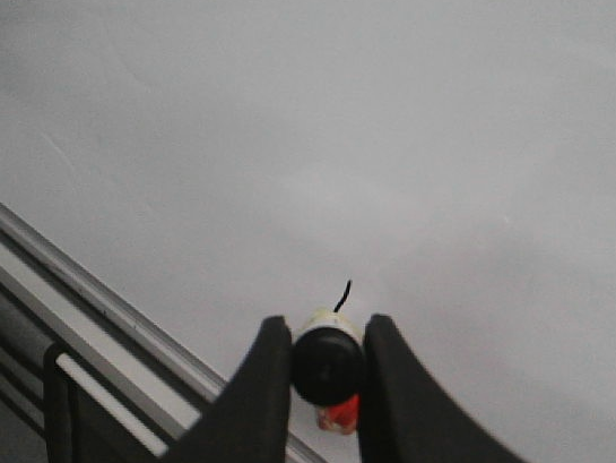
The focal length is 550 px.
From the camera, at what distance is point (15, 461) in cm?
57.1

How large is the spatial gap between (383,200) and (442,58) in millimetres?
57

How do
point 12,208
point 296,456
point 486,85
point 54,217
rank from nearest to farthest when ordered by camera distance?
point 486,85, point 296,456, point 54,217, point 12,208

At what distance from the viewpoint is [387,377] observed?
87 mm

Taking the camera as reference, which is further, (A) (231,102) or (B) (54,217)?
(B) (54,217)

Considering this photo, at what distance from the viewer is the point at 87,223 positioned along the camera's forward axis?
0.337m

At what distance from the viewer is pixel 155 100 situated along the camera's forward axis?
0.861 ft

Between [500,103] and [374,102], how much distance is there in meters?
0.045

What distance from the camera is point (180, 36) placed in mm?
239

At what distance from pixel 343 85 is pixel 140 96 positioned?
0.376 feet

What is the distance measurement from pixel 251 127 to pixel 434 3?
93 millimetres

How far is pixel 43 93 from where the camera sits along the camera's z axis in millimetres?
317

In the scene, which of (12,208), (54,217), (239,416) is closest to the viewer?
(239,416)

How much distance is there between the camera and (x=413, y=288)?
0.704 feet

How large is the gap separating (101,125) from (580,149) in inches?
9.16

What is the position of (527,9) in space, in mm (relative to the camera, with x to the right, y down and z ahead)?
(64, -64, 157)

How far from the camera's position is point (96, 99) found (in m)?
0.289

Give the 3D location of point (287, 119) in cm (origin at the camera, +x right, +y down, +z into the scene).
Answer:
(-0.8, -4.5, 22.1)

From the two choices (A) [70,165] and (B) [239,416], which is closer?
(B) [239,416]

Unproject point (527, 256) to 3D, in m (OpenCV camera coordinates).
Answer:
(0.073, 0.008, 0.183)

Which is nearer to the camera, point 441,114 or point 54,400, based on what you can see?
point 441,114

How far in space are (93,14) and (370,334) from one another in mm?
235

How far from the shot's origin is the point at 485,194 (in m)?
0.184
